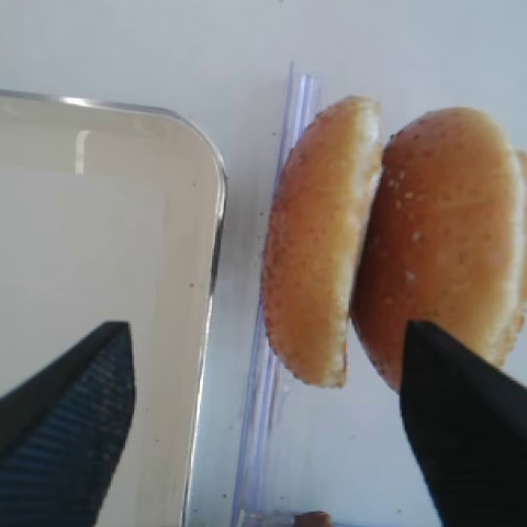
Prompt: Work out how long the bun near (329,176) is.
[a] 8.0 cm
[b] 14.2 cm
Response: [a]

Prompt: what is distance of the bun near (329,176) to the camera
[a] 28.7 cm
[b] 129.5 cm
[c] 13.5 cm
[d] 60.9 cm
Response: [c]

